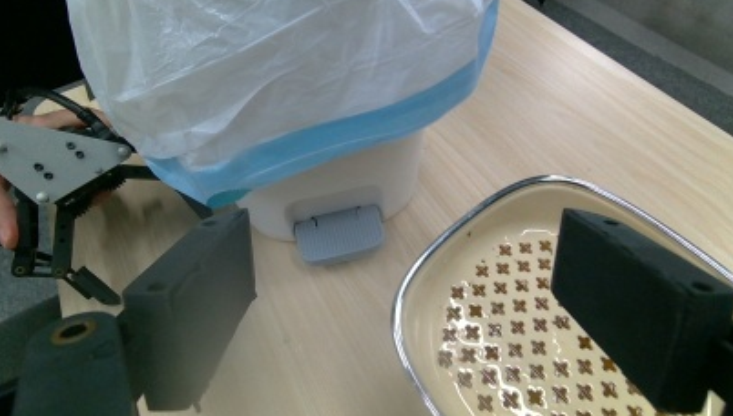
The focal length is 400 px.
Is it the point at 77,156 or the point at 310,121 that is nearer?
the point at 310,121

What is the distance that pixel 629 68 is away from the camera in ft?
4.486

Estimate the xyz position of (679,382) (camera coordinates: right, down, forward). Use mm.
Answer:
(54, 30, 68)

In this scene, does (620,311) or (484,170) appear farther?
(484,170)

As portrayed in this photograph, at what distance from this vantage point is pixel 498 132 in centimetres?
39.8

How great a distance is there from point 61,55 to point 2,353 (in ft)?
4.096

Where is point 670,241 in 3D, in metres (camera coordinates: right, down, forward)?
(0.146, 0.016, 0.188)

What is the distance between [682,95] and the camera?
4.221 feet

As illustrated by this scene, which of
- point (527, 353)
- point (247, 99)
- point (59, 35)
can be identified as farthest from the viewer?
point (59, 35)

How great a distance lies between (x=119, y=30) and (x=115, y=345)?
0.139 m

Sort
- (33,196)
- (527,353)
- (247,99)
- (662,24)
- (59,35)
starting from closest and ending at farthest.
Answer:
1. (247,99)
2. (527,353)
3. (33,196)
4. (59,35)
5. (662,24)

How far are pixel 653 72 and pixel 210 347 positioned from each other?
1712mm

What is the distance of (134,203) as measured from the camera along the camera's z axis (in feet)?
1.234

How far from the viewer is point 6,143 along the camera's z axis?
0.774ft

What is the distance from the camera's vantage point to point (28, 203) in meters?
0.282

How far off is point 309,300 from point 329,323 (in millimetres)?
26

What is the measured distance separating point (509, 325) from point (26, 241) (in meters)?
0.324

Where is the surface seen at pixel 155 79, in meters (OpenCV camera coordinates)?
(-0.082, -0.050, 0.153)

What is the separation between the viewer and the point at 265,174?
0.195 m

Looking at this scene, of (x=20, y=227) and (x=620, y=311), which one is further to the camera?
(x=20, y=227)

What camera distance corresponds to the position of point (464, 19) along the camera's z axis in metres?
0.163

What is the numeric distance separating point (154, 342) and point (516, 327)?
0.173 m

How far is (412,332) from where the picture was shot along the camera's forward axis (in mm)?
181
